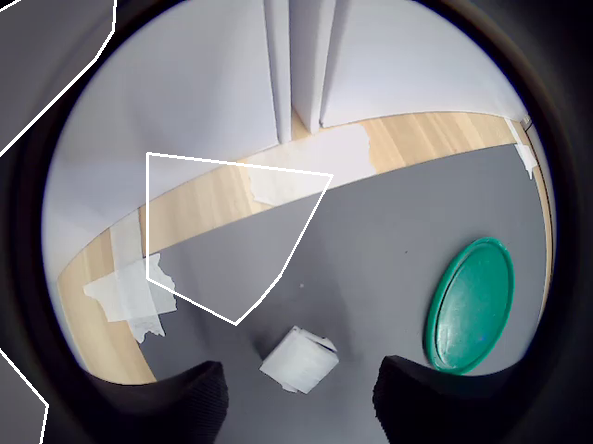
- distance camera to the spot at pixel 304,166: 121 millimeters
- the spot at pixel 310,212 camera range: 116 millimeters
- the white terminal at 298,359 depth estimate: 94 millimeters
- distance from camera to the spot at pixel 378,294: 109 millimeters
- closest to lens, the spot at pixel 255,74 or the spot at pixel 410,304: the spot at pixel 255,74
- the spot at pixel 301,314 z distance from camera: 108 millimeters
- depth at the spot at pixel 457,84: 89 millimeters
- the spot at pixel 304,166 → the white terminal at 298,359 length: 87 millimeters
